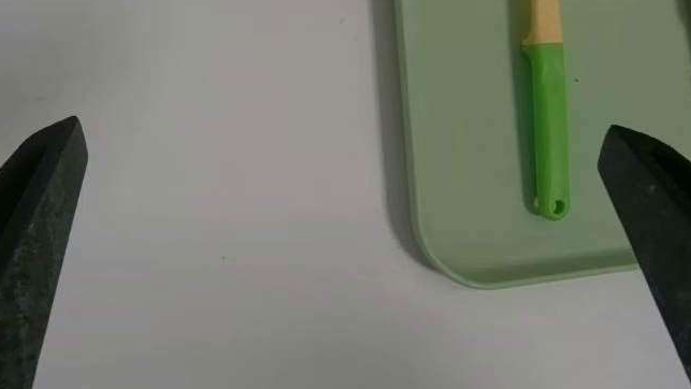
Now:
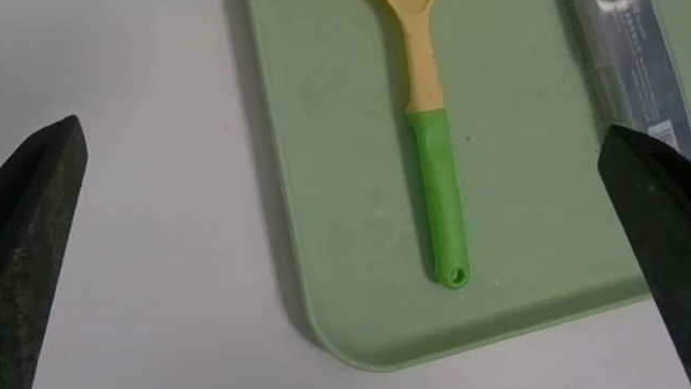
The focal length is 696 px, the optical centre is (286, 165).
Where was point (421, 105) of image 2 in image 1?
[541, 37]
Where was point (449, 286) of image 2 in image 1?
[549, 216]
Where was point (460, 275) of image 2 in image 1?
[560, 207]
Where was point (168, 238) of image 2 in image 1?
[291, 133]
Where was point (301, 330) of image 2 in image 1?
[405, 241]
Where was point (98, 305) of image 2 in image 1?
[219, 189]
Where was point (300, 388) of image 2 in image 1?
[399, 297]
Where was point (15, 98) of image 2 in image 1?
out of view
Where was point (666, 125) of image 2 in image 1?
out of view
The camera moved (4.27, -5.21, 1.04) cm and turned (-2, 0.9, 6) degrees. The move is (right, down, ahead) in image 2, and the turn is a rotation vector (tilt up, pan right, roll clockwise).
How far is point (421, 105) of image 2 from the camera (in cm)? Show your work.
Same point in image 1: (541, 37)
Lens distortion: small
Without the rotation = (541, 37) rotated by (2, -0.9, -6) degrees = (515, -13)
Shift in y = -13 - 105 = -118 px
Pixels from centre = -13 - 165 = -178 px
Depth = (focal length × move down - pixels from centre × move ahead) / shift = (696 × (-5.21) - (-178) × 1.04) / (-118) = (-3626.16 - (-185.12)) / (-118) = -3441.04 / (-118) = 29.2 cm
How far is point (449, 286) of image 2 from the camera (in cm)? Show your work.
Same point in image 1: (549, 216)
Lens distortion: small
Without the rotation = (549, 216) rotated by (2, -0.9, -6) degrees = (539, 164)
Shift in y = 164 - 286 = -122 px
Pixels from centre = 164 - 165 = -1 px
Depth = (focal length × move down - pixels from centre × move ahead) / shift = (696 × (-5.21) - (-1) × 1.04) / (-122) = (-3626.16 - (-1.04)) / (-122) = -3625.12 / (-122) = 29.7 cm
